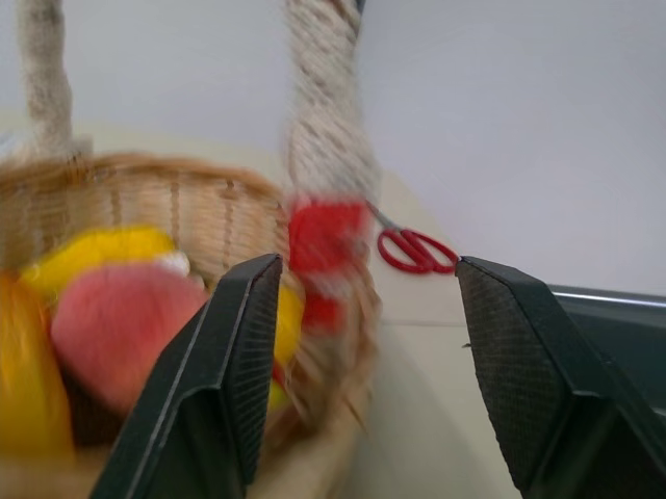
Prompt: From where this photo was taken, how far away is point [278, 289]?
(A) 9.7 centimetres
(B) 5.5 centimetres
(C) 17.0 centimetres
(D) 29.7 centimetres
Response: (A) 9.7 centimetres

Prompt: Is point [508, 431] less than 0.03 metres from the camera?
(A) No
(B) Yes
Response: (A) No

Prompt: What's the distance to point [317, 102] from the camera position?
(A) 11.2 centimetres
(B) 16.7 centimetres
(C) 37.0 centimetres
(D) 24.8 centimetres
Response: (A) 11.2 centimetres

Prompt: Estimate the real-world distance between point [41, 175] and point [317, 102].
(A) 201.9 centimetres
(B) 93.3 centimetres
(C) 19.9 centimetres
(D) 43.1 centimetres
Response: (C) 19.9 centimetres

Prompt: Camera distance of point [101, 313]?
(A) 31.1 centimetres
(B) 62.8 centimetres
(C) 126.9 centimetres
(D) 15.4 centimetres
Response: (D) 15.4 centimetres

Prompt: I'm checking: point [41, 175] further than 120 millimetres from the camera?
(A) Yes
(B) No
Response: (A) Yes

